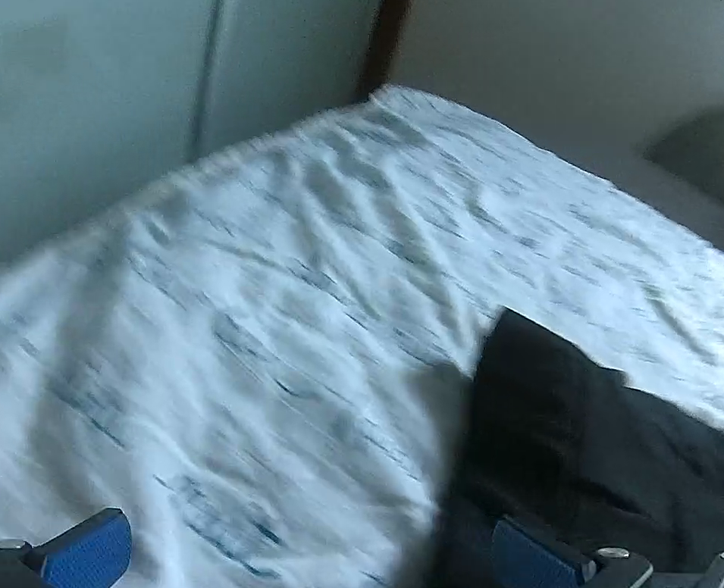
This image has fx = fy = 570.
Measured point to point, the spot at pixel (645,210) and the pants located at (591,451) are 19.7 inches apart.
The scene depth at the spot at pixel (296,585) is 5.5 inches.
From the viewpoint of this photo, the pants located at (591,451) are 8.8 inches away.
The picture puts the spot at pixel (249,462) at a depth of 6.6 inches.
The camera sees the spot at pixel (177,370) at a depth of 7.5 inches.
